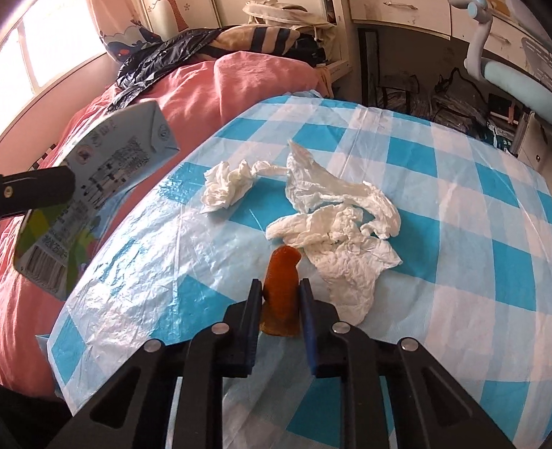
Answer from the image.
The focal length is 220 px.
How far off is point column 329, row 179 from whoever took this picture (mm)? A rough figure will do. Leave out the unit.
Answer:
156
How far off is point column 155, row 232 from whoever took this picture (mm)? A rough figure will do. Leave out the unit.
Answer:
192
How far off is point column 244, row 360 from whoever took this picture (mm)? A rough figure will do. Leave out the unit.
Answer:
65
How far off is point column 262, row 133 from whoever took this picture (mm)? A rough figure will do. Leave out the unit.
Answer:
268
